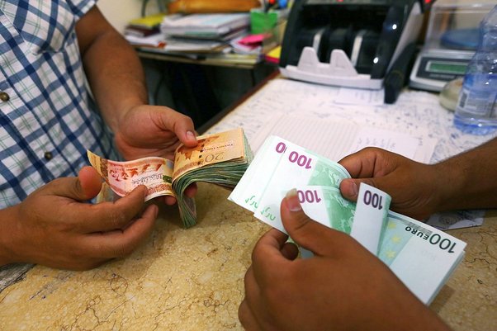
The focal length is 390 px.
> What is the maximum extent of the bundle of cash at (x=352, y=219)? In inches, please.
about 6.7 inches
> What depth would a depth sensor at the camera report for the bundle of cash at (x=352, y=219)? In inches, please.
about 11.6 inches
